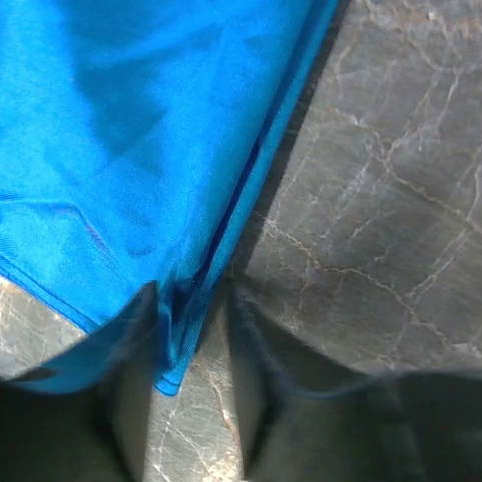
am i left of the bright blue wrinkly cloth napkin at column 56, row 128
nope

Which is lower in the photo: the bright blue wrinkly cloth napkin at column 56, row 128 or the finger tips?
the finger tips

